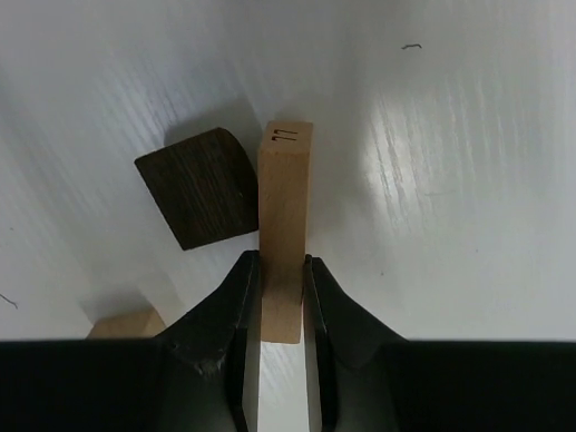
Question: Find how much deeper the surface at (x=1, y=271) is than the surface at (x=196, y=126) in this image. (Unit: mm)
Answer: 34

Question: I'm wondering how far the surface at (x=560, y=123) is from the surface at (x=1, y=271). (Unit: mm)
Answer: 213

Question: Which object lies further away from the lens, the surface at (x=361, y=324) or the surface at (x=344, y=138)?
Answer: surface at (x=344, y=138)

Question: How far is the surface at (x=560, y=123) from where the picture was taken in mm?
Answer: 136

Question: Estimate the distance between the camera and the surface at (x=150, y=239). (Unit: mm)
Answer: 166

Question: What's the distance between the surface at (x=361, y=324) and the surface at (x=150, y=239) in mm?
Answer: 103

